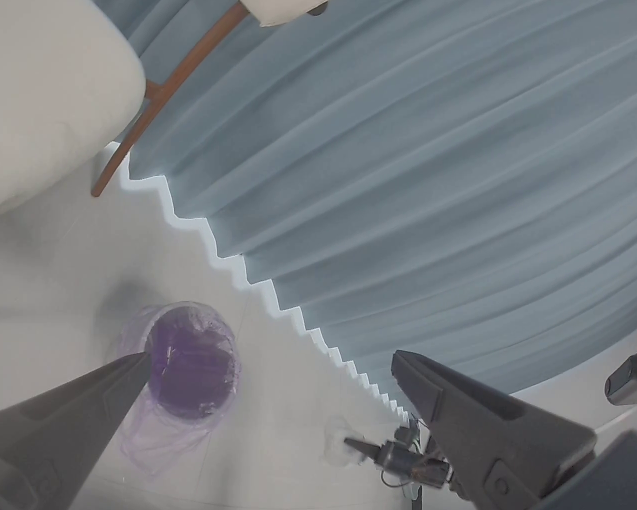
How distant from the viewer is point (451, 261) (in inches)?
36.98

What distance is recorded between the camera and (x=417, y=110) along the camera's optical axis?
0.574m

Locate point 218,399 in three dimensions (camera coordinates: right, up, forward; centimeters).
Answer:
(-17.5, -27.5, 43.0)

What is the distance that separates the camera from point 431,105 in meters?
0.561

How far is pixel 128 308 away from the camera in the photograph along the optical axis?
52.7 centimetres

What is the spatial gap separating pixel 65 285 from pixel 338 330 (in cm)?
105.2

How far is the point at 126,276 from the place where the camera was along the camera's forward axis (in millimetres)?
552

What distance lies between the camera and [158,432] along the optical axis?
318 mm

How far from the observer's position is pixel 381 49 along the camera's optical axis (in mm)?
466

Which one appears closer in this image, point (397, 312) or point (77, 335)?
point (77, 335)

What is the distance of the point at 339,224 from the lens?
2.507ft

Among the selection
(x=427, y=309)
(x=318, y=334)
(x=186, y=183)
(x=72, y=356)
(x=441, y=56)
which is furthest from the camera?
(x=318, y=334)

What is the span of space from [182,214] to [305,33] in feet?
1.947

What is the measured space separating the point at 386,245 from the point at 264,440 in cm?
75.9

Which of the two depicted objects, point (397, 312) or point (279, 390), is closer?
point (279, 390)

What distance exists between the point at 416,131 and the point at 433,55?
0.182 metres

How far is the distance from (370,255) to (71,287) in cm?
85.1

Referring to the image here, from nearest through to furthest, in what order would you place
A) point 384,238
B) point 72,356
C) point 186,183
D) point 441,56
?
1. point 72,356
2. point 441,56
3. point 186,183
4. point 384,238

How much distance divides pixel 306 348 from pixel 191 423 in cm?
82.0

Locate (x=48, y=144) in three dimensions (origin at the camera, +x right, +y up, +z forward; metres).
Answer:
(-0.220, 0.089, 0.129)

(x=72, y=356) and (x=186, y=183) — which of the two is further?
(x=186, y=183)

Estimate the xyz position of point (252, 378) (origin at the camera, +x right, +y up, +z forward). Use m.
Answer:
(-0.207, -0.420, 0.815)

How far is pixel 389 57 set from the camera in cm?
46.5
